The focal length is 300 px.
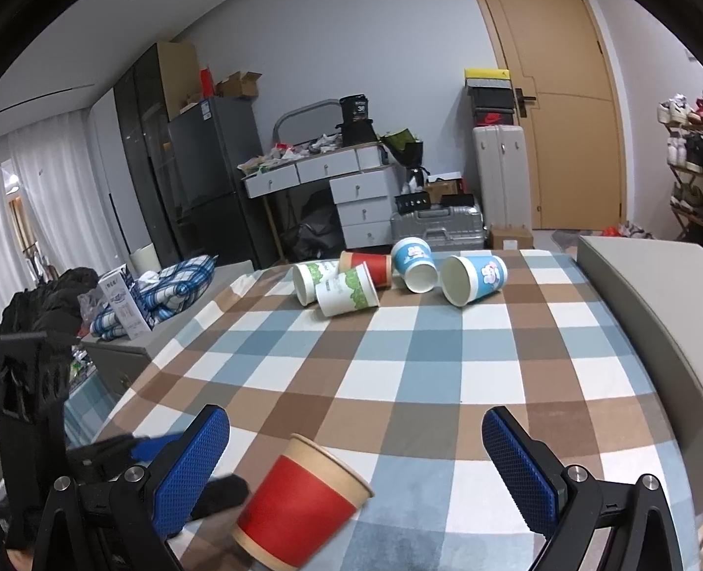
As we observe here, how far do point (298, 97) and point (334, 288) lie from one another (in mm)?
2175

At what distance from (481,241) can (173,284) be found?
4.459ft

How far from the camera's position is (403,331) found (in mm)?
387

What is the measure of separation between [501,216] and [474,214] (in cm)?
27.0

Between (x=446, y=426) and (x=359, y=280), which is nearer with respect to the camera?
(x=446, y=426)

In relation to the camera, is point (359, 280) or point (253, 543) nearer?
point (253, 543)

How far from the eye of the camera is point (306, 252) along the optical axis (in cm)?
209.3

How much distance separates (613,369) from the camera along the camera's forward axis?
224 millimetres

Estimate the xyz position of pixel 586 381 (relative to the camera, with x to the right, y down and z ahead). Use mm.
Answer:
(236, 89, 226)

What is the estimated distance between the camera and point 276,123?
2123 mm

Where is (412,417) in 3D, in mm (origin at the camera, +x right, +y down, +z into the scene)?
(56, 119, 253)

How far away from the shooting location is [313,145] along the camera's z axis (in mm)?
1823

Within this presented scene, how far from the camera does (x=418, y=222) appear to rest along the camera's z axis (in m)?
1.49

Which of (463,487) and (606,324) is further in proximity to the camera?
(606,324)

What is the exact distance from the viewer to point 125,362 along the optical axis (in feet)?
1.55

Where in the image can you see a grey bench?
(664, 313)

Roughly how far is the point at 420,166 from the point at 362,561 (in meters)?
1.98

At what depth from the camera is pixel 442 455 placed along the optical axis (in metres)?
0.21
